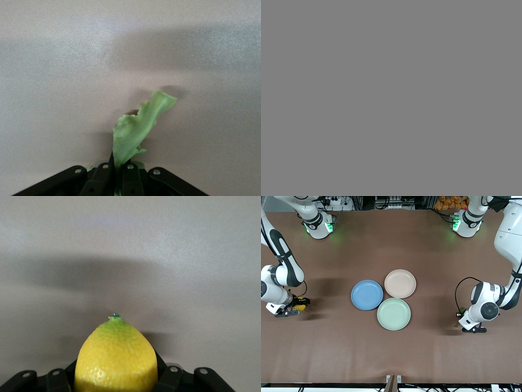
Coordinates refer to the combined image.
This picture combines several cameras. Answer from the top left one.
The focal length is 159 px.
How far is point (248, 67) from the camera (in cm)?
12.4
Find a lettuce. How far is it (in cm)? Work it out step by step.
Pixel: (136, 128)
Opposite edges: (114, 164), (158, 91)
Span in the image = sqrt((158 - 114)^2 + (164 - 91)^2) = 85 px
True span: about 7.0 cm
Depth = focal length * true span / span in the image = 159 * 7.0 / 85 = 13.1 cm
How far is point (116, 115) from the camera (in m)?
0.146
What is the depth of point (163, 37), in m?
0.123
